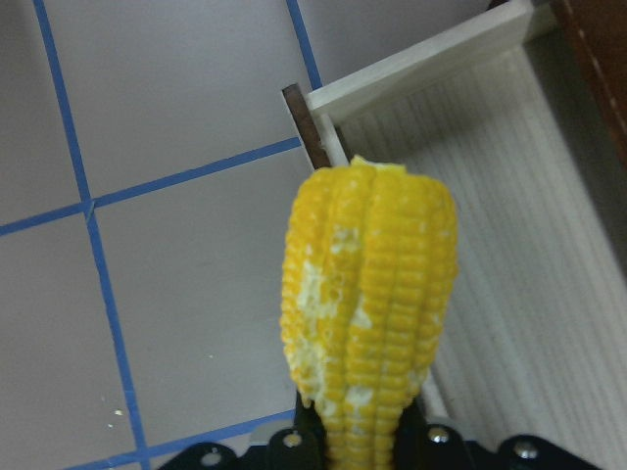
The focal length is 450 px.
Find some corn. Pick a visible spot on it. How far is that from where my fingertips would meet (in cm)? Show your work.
Where the fingertips would meet: at (351, 399), depth ≈ 16.0 cm
Corn: at (370, 261), depth ≈ 11.1 cm
Forward = object depth - fingertip depth = 11.1 - 16.0 = -4.9 cm
Right of the fingertips ≈ 0.1 cm
Down from the fingertips ≈ -5.1 cm
Distance = √(forward² + right² + down²) = √((-4.9)² + 0.1² + (-5.1)²) = 7.1 cm
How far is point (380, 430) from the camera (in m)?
0.12
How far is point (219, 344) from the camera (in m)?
0.42
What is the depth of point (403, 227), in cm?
11.0
